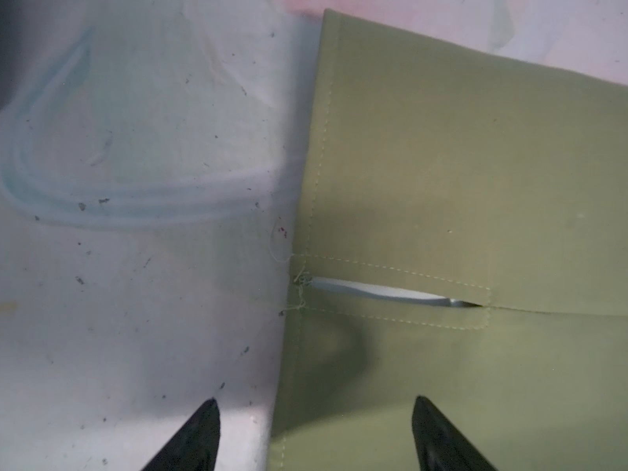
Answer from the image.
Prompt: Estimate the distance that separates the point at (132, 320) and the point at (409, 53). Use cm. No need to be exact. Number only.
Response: 17

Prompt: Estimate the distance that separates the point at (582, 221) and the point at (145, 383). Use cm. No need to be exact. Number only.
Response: 21

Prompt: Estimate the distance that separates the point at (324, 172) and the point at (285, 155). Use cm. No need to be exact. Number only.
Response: 2

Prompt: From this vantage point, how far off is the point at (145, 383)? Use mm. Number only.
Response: 110

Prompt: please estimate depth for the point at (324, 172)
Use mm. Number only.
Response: 120

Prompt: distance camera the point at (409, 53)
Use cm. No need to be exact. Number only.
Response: 13

